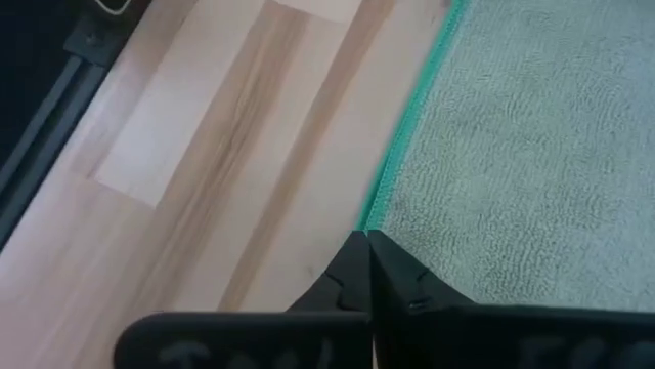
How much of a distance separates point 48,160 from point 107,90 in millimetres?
40

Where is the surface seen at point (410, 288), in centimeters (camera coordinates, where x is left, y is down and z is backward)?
(-1.7, 2.1, -6.7)

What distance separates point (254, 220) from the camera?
5.36 inches

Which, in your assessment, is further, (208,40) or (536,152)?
(208,40)

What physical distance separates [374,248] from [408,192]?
51mm

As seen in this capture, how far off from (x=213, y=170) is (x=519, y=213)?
0.13 meters

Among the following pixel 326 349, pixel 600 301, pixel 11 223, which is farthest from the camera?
pixel 11 223

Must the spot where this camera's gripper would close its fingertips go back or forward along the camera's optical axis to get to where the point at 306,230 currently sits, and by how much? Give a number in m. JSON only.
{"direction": "forward", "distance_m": 0.025}

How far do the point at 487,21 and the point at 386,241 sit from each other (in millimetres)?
118

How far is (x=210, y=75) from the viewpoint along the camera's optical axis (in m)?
0.15

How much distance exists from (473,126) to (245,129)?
0.319ft

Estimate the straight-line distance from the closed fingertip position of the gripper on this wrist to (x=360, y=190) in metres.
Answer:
0.03

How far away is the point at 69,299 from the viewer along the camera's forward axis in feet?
0.44

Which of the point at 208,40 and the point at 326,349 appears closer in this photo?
the point at 326,349

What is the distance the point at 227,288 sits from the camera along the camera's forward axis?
0.13 meters

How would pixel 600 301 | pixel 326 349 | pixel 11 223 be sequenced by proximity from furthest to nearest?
pixel 11 223 > pixel 600 301 > pixel 326 349

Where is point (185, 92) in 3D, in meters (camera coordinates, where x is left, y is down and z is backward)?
(0.065, -0.042, -0.150)

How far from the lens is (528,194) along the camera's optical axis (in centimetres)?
13.1

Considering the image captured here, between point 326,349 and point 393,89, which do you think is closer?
point 326,349

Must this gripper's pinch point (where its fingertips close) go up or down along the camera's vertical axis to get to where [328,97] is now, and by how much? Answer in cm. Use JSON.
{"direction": "up", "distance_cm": 5.7}

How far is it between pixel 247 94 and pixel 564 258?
0.477 ft

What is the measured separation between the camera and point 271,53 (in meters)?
0.15

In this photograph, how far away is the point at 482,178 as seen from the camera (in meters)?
0.13

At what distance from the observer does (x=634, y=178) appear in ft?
0.42

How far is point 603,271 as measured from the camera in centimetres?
12.4

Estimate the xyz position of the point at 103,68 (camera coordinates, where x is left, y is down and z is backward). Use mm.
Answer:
(105, -55, -154)

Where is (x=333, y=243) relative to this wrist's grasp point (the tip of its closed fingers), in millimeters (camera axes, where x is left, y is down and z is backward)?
(9, 4, -23)
